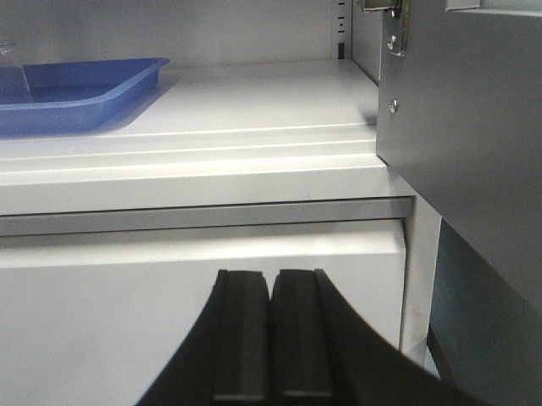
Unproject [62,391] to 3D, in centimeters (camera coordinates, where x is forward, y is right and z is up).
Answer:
(38.0, -18.6, -18.2)

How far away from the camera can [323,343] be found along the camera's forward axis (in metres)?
0.084

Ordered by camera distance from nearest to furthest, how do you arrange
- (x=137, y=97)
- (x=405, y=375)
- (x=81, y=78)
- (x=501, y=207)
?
(x=405, y=375) < (x=501, y=207) < (x=137, y=97) < (x=81, y=78)

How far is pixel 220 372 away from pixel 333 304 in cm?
3.1

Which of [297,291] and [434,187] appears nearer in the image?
[297,291]

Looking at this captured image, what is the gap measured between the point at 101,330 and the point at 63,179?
13.5cm

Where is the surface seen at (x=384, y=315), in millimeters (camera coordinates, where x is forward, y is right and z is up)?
(338, 92, -102)

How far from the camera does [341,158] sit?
29.8cm

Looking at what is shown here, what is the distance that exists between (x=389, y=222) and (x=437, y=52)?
0.141m

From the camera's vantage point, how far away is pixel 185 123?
0.392m

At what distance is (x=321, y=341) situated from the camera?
0.278ft

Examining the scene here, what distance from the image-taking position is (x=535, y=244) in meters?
0.150

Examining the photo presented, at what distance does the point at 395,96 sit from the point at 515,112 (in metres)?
0.112

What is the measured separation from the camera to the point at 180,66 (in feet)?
2.261

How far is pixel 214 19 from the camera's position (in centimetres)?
65.6

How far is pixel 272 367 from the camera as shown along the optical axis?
7.7cm

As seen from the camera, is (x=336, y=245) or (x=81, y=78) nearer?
(x=336, y=245)
